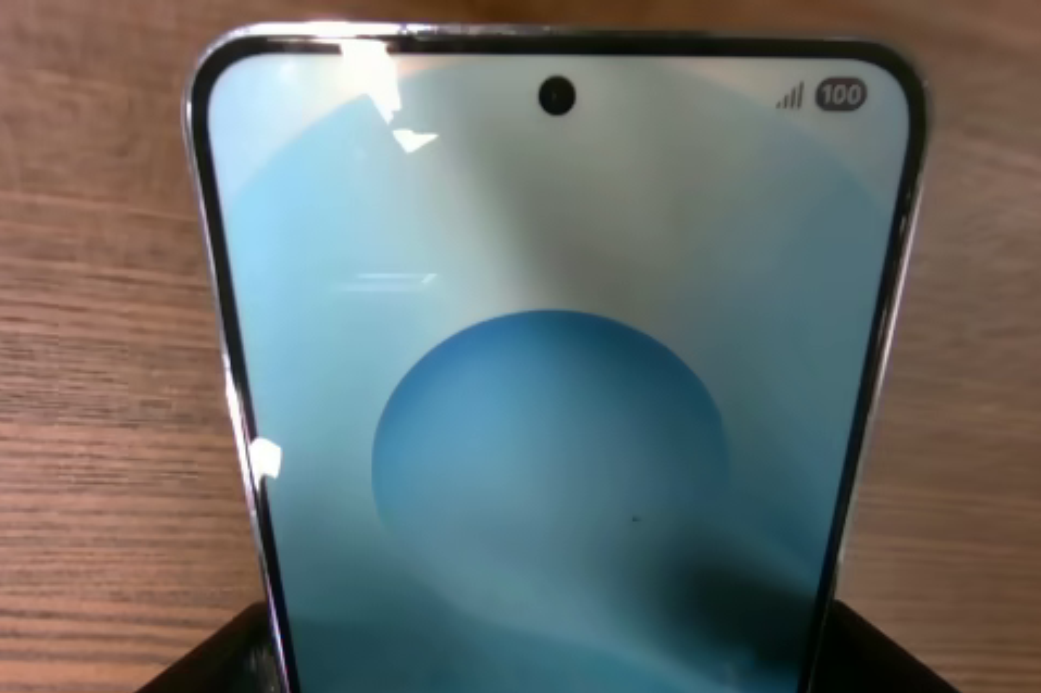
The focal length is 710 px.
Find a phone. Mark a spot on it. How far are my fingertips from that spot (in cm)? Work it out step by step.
Where the fingertips would meet: pixel (539, 642), depth ~ 9.5 cm
Phone: pixel (561, 229), depth ~ 7.1 cm
Forward = object depth - fingertip depth = 7.1 - 9.5 = -2.4 cm
Right of the fingertips ~ 0.2 cm
Down from the fingertips ~ -5.0 cm
Straight-line distance = sqrt(forward**2 + right**2 + down**2) = sqrt((-2.4)**2 + 0.2**2 + (-5.0)**2) = 5.5 cm
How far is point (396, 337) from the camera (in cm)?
7.5
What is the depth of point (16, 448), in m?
0.107
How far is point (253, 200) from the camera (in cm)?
6.9
